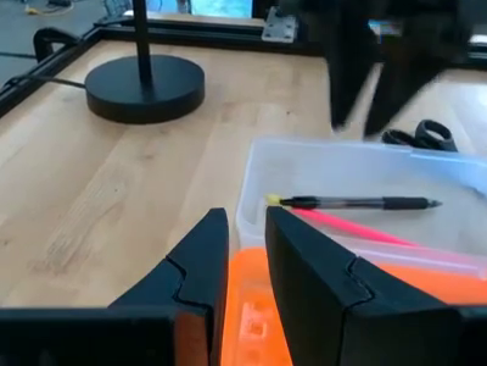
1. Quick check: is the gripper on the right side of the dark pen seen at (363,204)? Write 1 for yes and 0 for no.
0
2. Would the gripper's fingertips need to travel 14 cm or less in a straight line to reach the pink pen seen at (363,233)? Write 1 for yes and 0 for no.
0
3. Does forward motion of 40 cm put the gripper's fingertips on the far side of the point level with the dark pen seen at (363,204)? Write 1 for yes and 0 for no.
1
